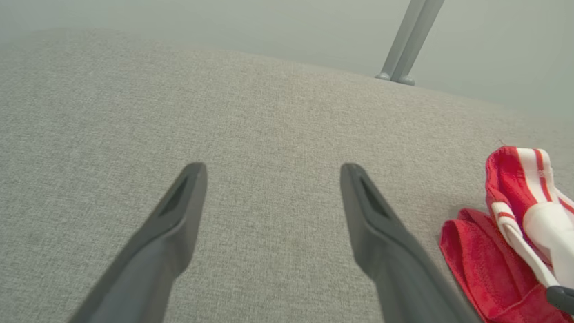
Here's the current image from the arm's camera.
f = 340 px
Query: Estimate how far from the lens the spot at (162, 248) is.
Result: Approx. 7.7 centimetres.
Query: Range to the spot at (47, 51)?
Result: Approx. 33.7 centimetres.
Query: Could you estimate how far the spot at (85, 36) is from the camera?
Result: Approx. 37.5 centimetres.
